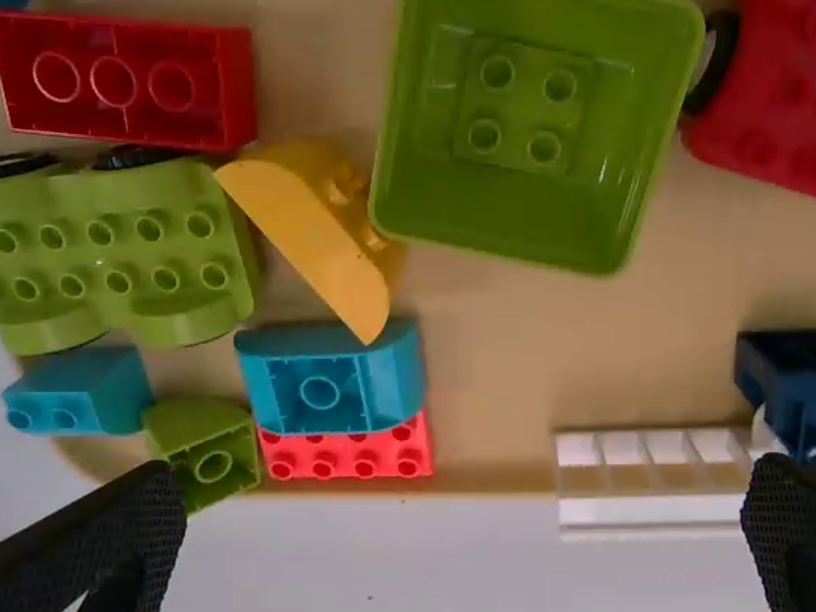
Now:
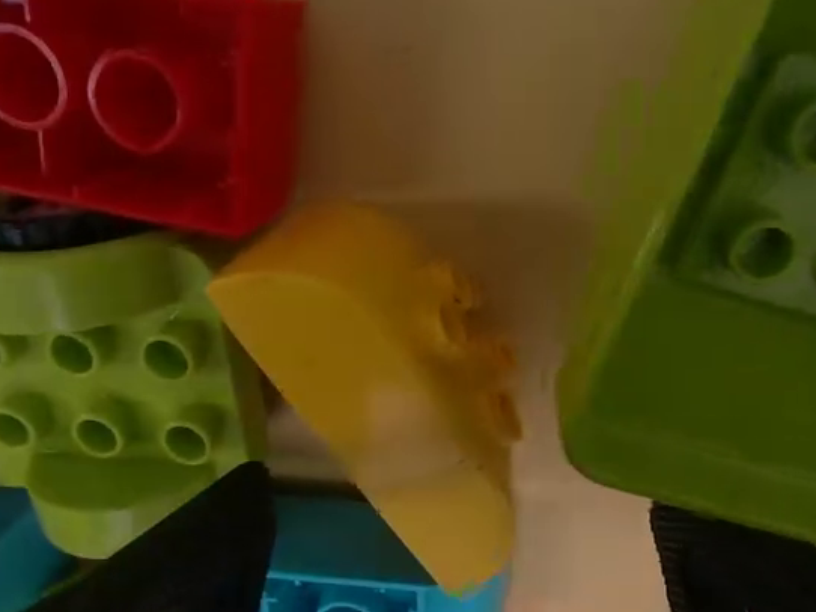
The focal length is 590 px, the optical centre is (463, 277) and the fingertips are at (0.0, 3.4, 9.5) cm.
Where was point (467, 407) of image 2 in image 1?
[358, 232]
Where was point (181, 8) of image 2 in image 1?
[187, 39]
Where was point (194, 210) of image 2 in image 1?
[205, 139]
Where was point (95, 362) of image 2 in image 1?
[161, 232]
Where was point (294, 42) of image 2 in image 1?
[248, 49]
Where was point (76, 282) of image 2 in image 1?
[149, 182]
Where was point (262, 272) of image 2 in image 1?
[243, 161]
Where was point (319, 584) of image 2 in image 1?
[298, 360]
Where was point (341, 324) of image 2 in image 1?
[284, 184]
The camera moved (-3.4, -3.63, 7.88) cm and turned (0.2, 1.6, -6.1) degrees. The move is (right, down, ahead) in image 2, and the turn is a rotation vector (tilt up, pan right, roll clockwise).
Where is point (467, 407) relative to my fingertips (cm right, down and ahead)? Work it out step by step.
Same point in image 1: (358, 232)
Lens distortion: small
Without the rotation = (358, 232) rotated by (-0.2, -1.6, 6.1) degrees = (346, 222)
Parallax in y = 222 - 407 = -185 px
Pixels from centre = 222 - 277 = -55 px
Depth = (focal length * move down - pixels from centre * move ahead) / parallax = (590 * (-3.63) - (-55) * 7.88) / (-185) = (-2141.7 - (-433.4)) / (-185) = -1708.3 / (-185) = 9.2 cm
Right of the camera = (x - centre x) * depth / focal length = (467 - 463) * 9.2 / 590 = 0.1 cm
Down from the camera = (y - centre y) * depth / focal length = (407 - 277) * 9.2 / 590 = 2.0 cm
From the fingertips = (right, down, depth) - fingertips = (0.1, 2.0, 9.2) - (0.0, 3.4, 9.5) = (0.1, -1.4, -0.3) cm
Between the fingers? maybe
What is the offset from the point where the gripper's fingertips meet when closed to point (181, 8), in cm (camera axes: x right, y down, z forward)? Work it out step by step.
Same point in image 1: (187, 39)
Lens distortion: small, but the parallax is too slight for a reliable depth
Depth ≈ 7.6 cm
Right of the camera = (x - centre x) * depth / focal length = (181 - 463) * 7.6 / 590 = -3.6 cm
Down from the camera = (y - centre y) * depth / focal length = (8 - 277) * 7.6 / 590 = -3.5 cm
From the fingertips = (right, down, depth) - fingertips = (-3.6, -3.5, 7.6) - (0.0, 3.4, 9.5) = (-3.6, -6.9, -1.9) cm
Between the fingers? no
